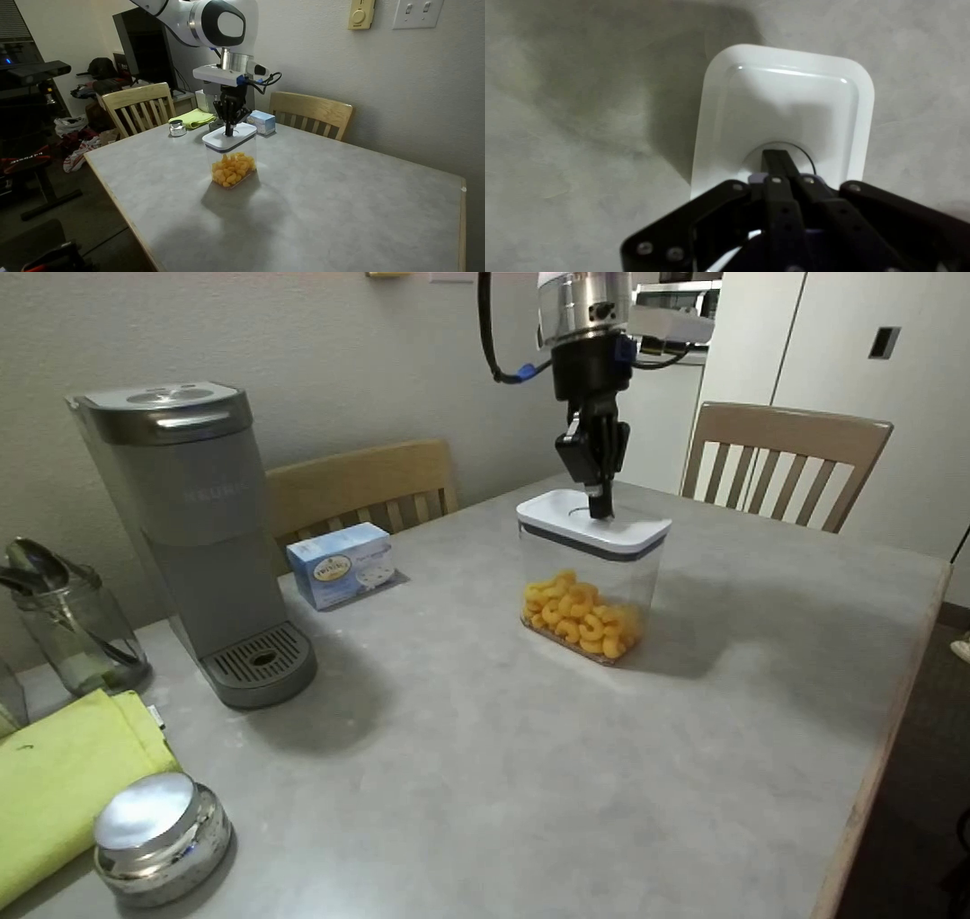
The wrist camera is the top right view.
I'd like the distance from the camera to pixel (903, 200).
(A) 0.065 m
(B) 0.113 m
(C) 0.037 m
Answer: (B) 0.113 m
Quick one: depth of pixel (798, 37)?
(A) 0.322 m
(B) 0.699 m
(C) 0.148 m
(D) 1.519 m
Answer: (A) 0.322 m
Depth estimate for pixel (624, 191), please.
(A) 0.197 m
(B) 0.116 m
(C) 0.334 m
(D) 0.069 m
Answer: (C) 0.334 m
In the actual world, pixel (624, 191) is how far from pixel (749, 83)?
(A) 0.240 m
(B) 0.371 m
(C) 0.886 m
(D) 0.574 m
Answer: (A) 0.240 m
